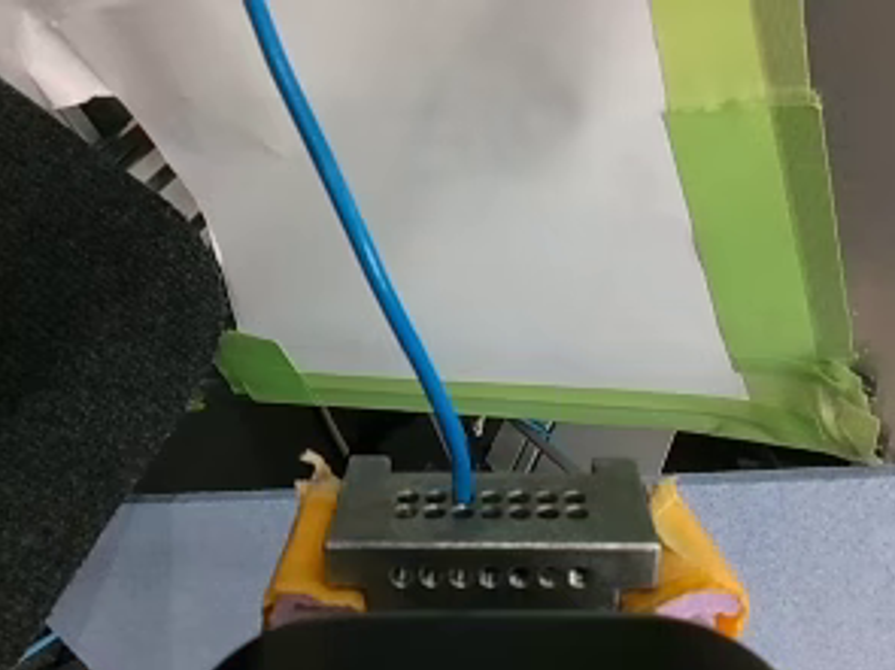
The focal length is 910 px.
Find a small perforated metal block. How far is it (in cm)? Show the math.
Position in the image: (547, 544)
Opposite edges: (329, 533), (653, 533)
Apparent span = 653 - 329 = 324 px
Physical span ≈ 3.9 cm
Distance = focal length * physical span / apparent span = 910 * 3.9 / 324 = 11.0 cm
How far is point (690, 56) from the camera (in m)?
0.251
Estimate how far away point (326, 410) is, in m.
0.840
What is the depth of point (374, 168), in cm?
34.8
